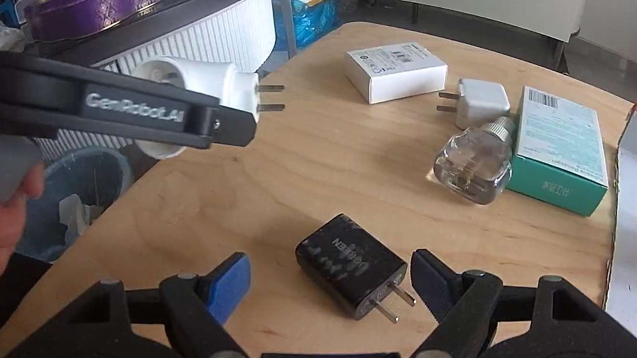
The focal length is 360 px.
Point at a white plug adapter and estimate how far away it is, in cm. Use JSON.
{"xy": [482, 102], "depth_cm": 23.6}
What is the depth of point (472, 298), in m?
0.078
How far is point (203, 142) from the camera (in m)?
0.111
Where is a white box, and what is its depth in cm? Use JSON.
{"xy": [403, 70], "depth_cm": 27.4}
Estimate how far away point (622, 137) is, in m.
0.226
